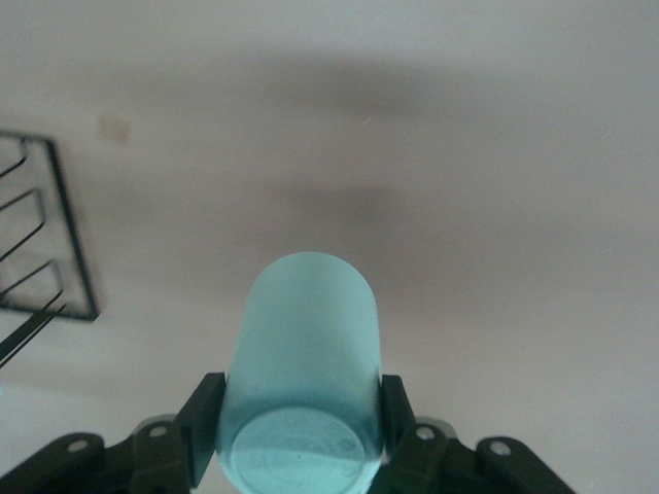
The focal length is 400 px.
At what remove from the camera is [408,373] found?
0.50m

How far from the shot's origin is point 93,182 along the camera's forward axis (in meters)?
0.40

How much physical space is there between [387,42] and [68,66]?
27.5 cm

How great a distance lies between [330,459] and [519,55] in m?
0.33

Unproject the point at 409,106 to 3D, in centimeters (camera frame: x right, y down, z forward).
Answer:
(6.6, -12.1, 33.9)

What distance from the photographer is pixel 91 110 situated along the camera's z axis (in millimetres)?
362

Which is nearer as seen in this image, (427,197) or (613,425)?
(427,197)

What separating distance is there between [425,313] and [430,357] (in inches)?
2.73

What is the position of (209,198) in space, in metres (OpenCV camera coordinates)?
(-0.122, -0.050, 0.397)

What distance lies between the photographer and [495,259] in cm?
40.7

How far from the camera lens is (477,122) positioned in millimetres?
341

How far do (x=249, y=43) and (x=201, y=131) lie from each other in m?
0.09

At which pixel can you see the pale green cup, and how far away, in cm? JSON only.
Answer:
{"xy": [304, 350], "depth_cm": 13.3}

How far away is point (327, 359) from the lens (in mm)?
131

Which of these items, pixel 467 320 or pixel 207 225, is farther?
pixel 467 320

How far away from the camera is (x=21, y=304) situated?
492 millimetres

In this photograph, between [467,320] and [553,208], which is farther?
[467,320]

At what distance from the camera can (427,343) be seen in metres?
0.47
